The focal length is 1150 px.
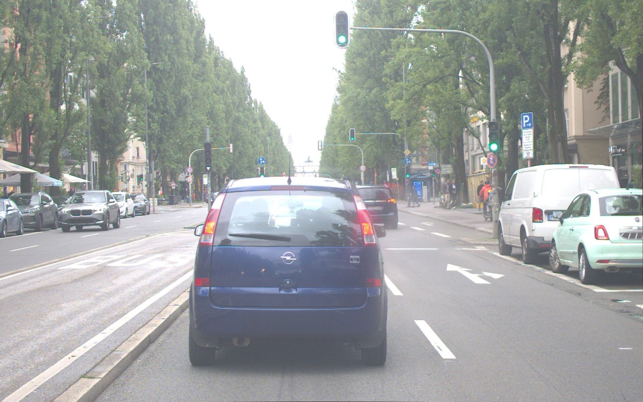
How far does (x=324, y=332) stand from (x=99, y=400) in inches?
73.4

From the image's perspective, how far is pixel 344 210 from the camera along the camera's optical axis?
958 centimetres

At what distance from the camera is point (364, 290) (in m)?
9.02

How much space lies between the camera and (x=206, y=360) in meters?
9.22

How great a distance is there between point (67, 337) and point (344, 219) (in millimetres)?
3172

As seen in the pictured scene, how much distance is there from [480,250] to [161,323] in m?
16.3

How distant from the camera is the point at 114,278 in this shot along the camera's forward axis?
17.7 metres

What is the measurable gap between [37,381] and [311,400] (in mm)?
1972

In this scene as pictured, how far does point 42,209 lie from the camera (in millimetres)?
46643

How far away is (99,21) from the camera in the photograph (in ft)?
246

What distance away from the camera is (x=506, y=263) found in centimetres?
2252

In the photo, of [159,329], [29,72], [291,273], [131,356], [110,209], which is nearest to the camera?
[291,273]

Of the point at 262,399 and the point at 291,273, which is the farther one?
the point at 291,273

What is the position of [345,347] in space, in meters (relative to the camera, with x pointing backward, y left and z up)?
(-9.75, -0.22, -1.27)

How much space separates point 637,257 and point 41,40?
48792 millimetres

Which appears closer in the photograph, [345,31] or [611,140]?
[345,31]

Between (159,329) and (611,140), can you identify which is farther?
(611,140)

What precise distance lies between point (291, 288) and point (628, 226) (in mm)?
9908

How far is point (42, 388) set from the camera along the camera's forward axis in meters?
8.06

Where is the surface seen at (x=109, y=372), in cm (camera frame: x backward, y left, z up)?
(-898, 165, -136)

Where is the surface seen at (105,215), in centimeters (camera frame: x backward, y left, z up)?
(-4596, 857, -76)

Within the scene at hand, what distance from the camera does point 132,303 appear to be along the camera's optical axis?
45.1 ft

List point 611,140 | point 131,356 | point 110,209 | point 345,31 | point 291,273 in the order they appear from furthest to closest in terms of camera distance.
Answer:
point 611,140
point 110,209
point 345,31
point 131,356
point 291,273
